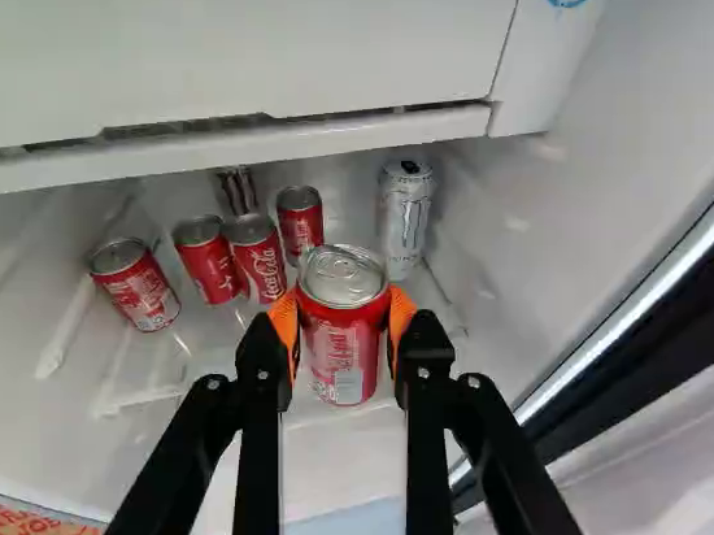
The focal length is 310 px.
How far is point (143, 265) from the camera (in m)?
0.313
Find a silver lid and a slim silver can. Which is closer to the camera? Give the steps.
Silver lid: at (344, 275), depth ≈ 17.5 cm
Slim silver can: at (406, 214), depth ≈ 33.9 cm
Depths: 17.5 < 33.9
Answer: silver lid
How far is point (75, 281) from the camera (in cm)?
29.3
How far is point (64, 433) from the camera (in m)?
0.256
